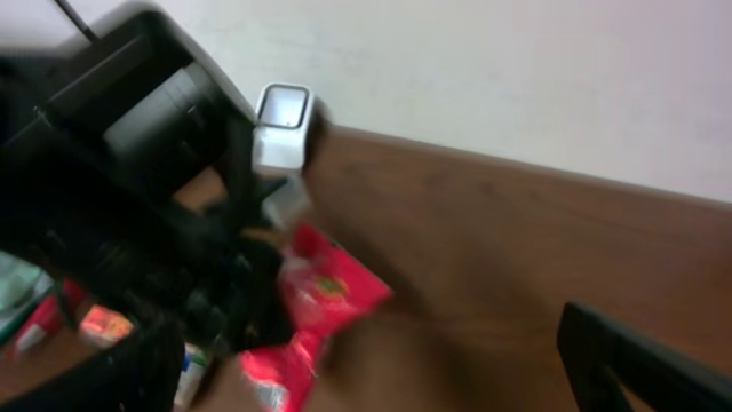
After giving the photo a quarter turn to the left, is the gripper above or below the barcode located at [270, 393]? Above
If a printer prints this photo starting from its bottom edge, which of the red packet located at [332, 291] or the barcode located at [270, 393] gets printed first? The barcode
